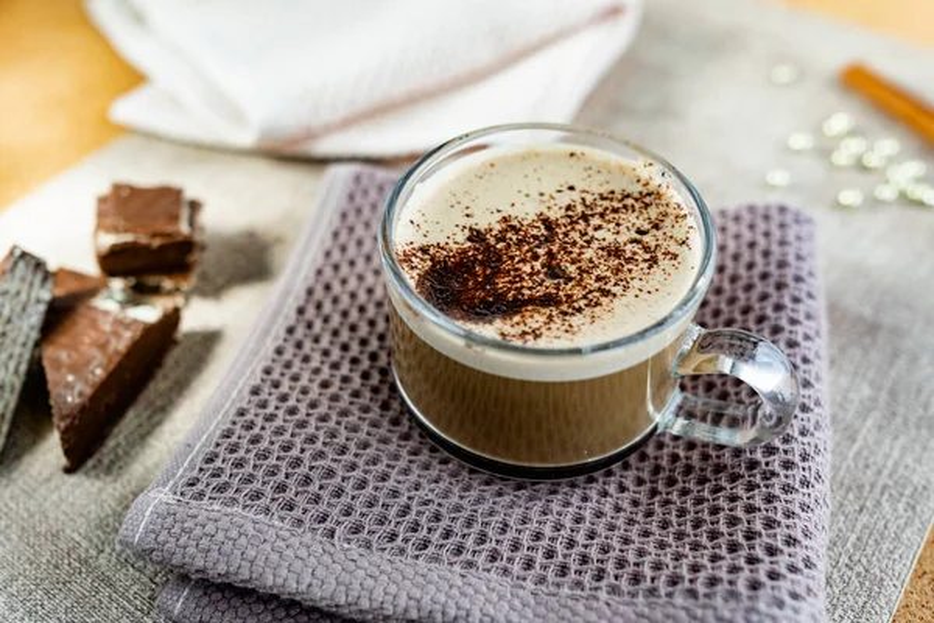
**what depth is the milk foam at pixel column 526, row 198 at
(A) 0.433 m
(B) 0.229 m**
A

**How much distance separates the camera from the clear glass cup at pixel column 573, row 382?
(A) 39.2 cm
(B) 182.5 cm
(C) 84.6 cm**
A

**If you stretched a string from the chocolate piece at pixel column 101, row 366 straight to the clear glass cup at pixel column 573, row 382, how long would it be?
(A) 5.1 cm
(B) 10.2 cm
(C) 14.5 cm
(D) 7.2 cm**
C

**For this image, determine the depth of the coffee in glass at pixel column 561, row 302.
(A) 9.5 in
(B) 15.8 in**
B

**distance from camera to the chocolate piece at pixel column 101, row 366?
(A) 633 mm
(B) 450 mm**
B

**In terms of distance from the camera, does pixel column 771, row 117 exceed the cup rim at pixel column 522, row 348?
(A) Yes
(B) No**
A

